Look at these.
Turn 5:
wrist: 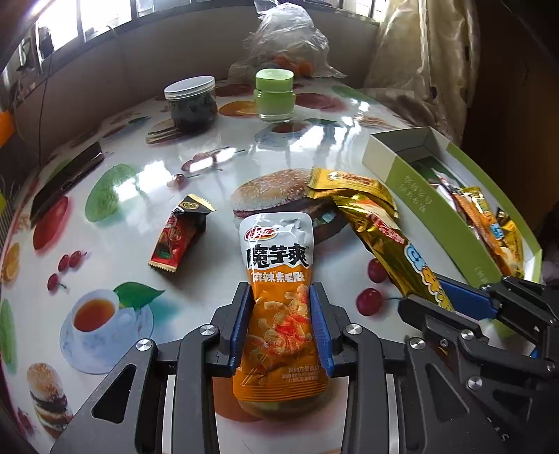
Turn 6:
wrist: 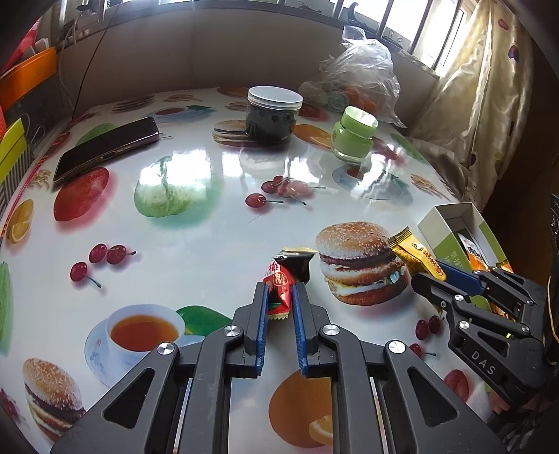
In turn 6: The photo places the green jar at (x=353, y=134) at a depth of 239mm.
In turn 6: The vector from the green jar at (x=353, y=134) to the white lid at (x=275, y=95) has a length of 110mm.
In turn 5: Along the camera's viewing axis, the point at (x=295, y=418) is 89mm out.
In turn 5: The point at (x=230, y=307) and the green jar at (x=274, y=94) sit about 246mm from each other.
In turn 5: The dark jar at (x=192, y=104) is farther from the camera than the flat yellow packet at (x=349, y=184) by 60mm.
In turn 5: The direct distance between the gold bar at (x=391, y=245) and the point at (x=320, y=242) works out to 54mm.
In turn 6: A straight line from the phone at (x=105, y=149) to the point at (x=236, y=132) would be 179mm long.
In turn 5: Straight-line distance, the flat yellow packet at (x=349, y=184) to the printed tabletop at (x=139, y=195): 194mm.
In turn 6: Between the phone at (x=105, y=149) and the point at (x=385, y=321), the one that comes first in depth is the point at (x=385, y=321).
